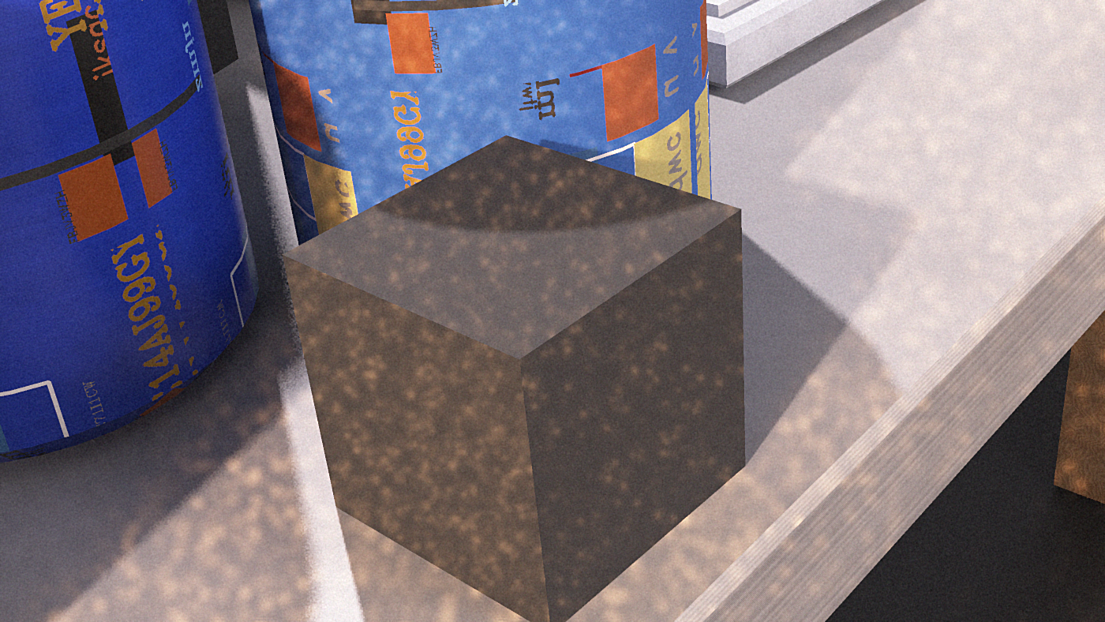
(1) What distance is there between the cube @ (526, 368) and the spot at (140, 111)? A rough figure will do.
Solution: ~9 cm
(2) From the camera, how far is the cube @ (526, 368)? A rough figure will do.
Solution: ~17 cm
(3) Of the spot at (504, 299) and the spot at (628, 160), which one is farther from the camera?
Solution: The spot at (628, 160)
(4) Q: distance between the spot at (91, 216) and the spot at (628, 160)? A rough figure will do.
Solution: ~9 cm
(5) From this vantage point, how far off is the spot at (140, 111)? A rough figure will do.
Solution: ~22 cm
(6) How far from the camera would you say the spot at (530, 493) is? A rough figure will do.
Solution: ~18 cm
(7) Say the depth of the spot at (91, 216). A rough figure will do.
Solution: ~22 cm
(8) Give me the range from the camera to the spot at (698, 128). A rough figure will do.
Solution: ~26 cm
